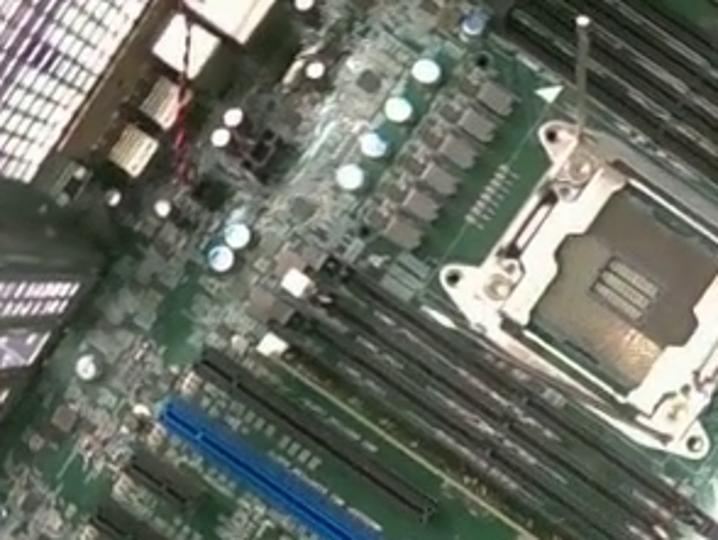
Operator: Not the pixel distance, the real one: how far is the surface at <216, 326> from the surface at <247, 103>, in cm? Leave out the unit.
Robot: 7.4
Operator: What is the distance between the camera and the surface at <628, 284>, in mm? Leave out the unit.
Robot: 306
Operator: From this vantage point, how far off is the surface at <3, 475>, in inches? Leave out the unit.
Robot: 12.9
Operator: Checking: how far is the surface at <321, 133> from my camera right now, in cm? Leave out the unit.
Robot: 31.9
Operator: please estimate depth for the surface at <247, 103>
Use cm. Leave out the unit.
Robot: 32.1
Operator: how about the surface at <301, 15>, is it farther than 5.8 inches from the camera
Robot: Yes
